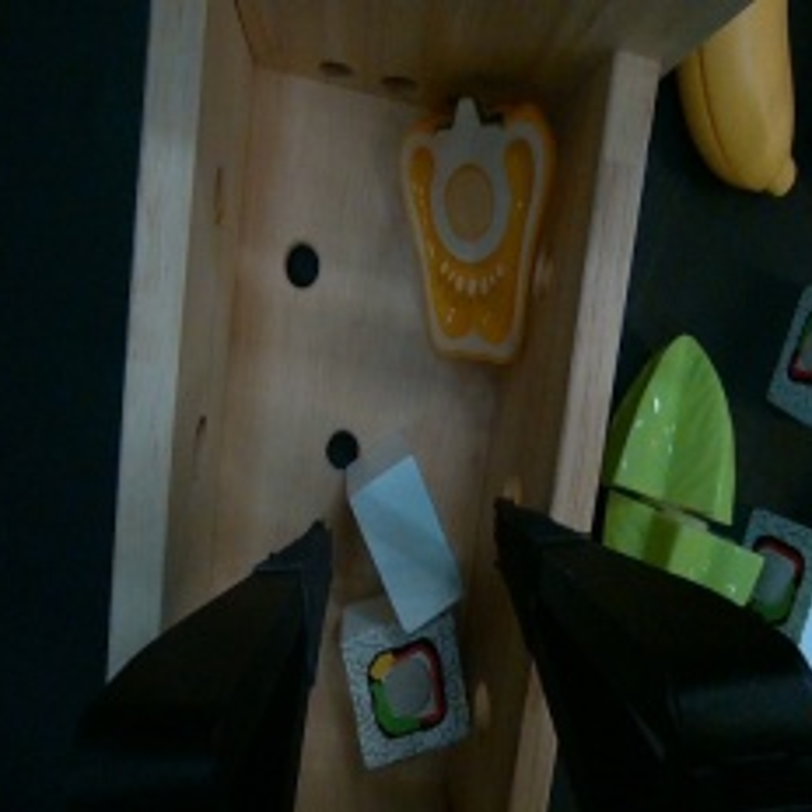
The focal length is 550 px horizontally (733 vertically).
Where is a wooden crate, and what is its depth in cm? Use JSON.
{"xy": [271, 127], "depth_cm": 18.1}
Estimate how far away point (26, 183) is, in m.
0.178
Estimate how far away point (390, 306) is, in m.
0.191
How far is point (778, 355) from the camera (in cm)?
21.3
